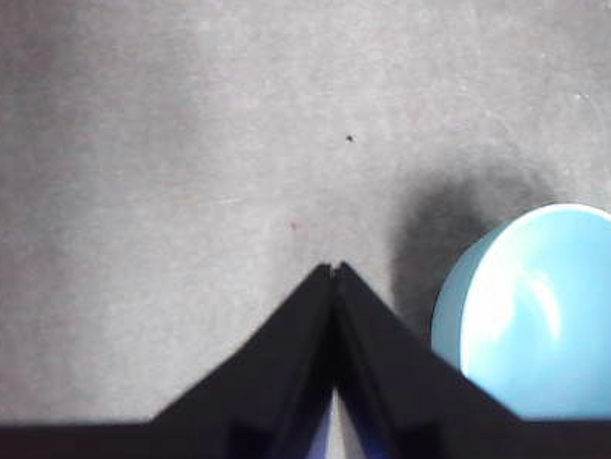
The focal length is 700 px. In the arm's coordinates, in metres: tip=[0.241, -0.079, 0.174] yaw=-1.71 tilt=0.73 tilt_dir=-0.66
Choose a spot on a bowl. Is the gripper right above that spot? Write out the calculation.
Bowl: at (562, 313)
Spot straight below the gripper: (161, 324)
Offset right in the image ~ 0.196 m
Offset up in the image ~ 0.004 m
Image right, in the arm's axes = (cos(yaw), sin(yaw)) = (cos(-1.71), sin(-1.71)) = (-0.139, -0.990)
Image up, in the arm's axes = (-sin(yaw), cos(yaw)) = (0.990, -0.139)
Move = offset right * image right + offset up * image up = 0.196 * (-0.139, -0.990) + 0.004 * (0.990, -0.139) = (-0.023, -0.195) m
Goal = tip + move = (0.241, -0.079) + (-0.023, -0.195) = (0.218, -0.274) m
Distance to move = sqrt((-0.023)**2 + (-0.195)**2) = 0.196 m
Lined up (within 0.02 m)? 0.196 >= 0.02, so no
